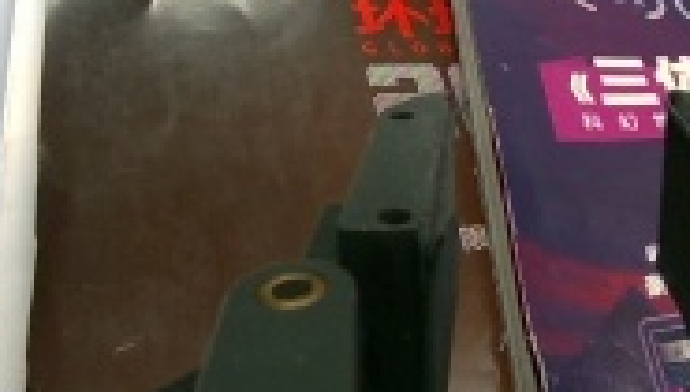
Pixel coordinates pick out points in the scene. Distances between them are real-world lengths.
Kindly provide the distance between the spot at (192, 140) and the spot at (333, 162).
=> 1 inch
What is the direct line distance between the spot at (31, 76) and the spot at (613, 143)?
=> 5 inches
What's the z-distance of the spot at (635, 154) from the camera?
=> 7 inches
the depth at the spot at (490, 177)?
=> 7 inches
How far into the scene is the spot at (192, 140), counting from the camera?
=> 7 inches
How far is the spot at (333, 162) from me, looking through this camera?
=> 7 inches
Compute the depth of the spot at (613, 143) in camera coordinates.
=> 7 inches
